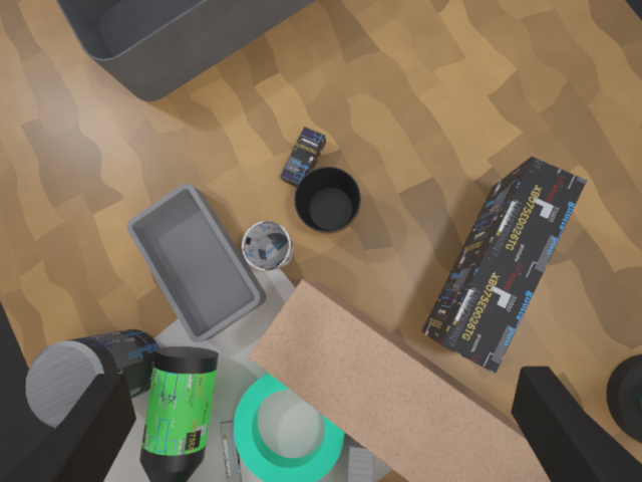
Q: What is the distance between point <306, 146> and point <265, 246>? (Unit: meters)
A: 0.122 m
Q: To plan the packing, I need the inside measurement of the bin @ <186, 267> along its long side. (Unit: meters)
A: 0.147 m
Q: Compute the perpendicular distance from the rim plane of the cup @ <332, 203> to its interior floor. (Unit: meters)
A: 0.049 m
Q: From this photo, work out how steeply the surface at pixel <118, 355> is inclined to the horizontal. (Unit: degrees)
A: 90°
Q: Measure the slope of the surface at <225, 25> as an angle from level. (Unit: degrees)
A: 90°
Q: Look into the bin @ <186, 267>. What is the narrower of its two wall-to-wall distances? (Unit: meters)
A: 0.077 m
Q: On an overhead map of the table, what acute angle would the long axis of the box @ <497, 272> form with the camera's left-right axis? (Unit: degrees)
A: 63°
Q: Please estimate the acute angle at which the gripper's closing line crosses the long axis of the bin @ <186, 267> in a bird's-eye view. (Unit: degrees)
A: 58°
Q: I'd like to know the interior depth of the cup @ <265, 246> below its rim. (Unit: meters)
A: 0.063 m
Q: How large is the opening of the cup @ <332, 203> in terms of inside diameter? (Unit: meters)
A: 0.066 m
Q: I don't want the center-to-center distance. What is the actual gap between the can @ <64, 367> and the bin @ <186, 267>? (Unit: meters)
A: 0.046 m
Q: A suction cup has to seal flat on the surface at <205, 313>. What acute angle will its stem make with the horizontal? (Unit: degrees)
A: 90°
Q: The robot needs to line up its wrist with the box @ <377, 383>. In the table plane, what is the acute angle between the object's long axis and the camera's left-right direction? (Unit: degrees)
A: 35°
